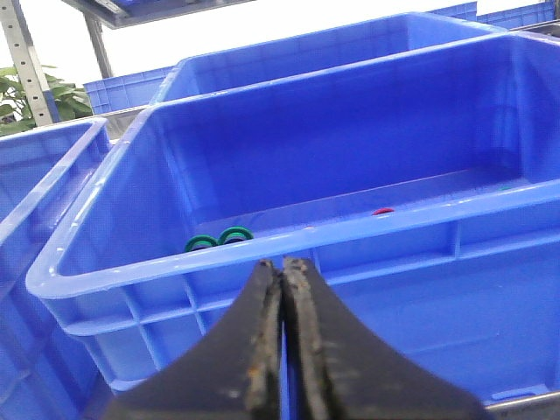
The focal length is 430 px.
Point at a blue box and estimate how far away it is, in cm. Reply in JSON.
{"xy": [535, 13], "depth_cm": 166.3}
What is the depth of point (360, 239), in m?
0.206
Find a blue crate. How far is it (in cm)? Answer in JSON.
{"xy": [222, 70], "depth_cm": 76.8}
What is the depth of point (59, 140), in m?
0.482
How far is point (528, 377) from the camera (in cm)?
27.5
